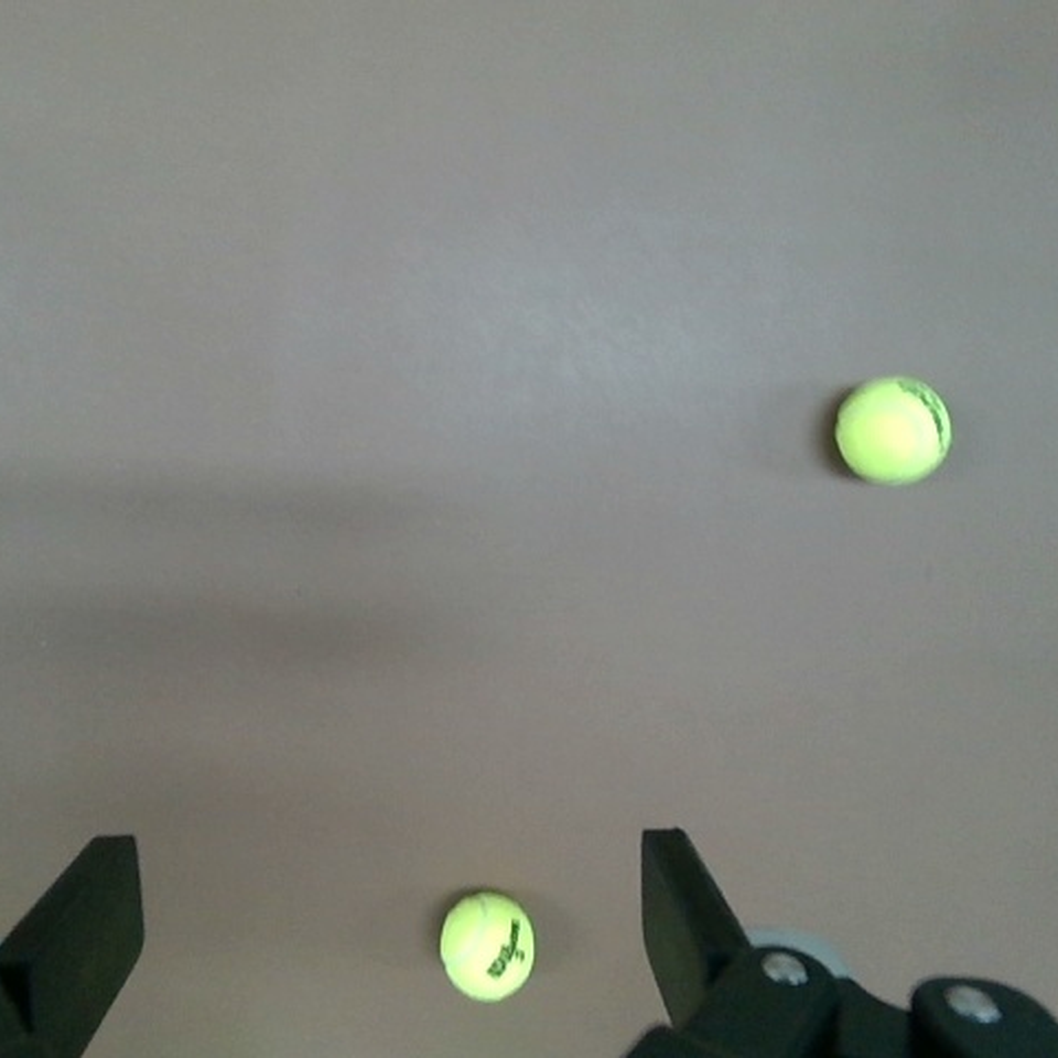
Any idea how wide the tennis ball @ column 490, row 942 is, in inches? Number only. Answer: 2.5
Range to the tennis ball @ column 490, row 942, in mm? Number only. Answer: 595
